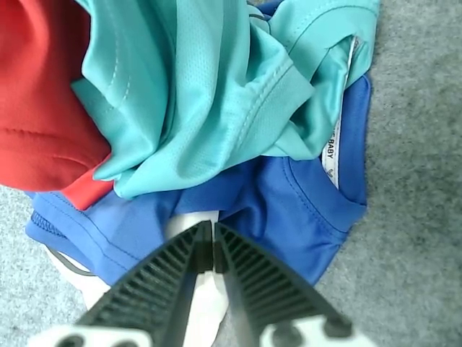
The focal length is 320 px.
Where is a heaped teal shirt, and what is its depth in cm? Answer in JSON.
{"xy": [195, 88], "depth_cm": 14.1}
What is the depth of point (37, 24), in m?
0.114
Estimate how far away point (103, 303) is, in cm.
8.7
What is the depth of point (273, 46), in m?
0.165
